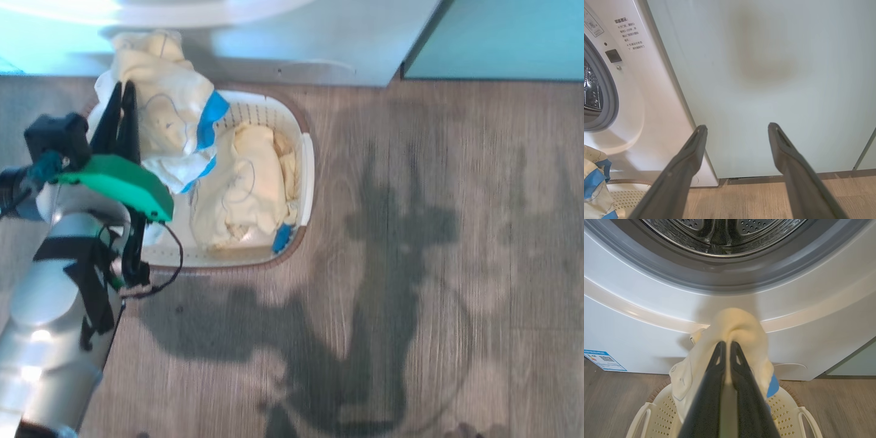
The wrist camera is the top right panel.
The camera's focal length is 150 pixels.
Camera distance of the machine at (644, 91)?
29.8 cm.
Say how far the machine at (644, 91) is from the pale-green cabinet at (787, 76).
27.2 cm.
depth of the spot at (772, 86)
27.2 cm.
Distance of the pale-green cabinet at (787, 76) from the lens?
25.9 cm.
